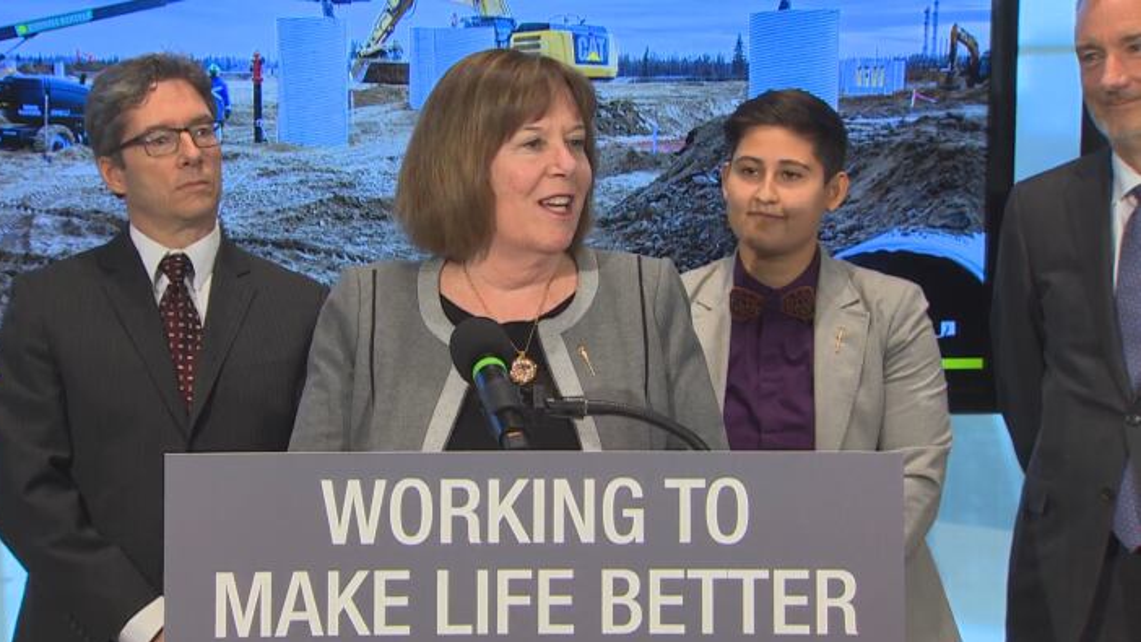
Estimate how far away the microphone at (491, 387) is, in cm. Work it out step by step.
Edges: (462, 320), (527, 445)
Real size across the line of sight ≈ 14.9 cm
Size in pixels = √((527 − 462)² + (445 − 320)²) = 141 px
Focal length ≈ 2640 px
Depth = focal length × real size / size in pixels = 2640 × 14.9 / 141 = 279.0 cm
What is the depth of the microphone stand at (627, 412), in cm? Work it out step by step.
Edges: (537, 405), (711, 447)
Real size across the line of sight ≈ 18.7 cm
Size in pixels = √((711 − 537)² + (447 − 405)²) = 179 px
Depth = focal length × real size / size in pixels = 2640 × 18.7 / 179 = 275.8 cm
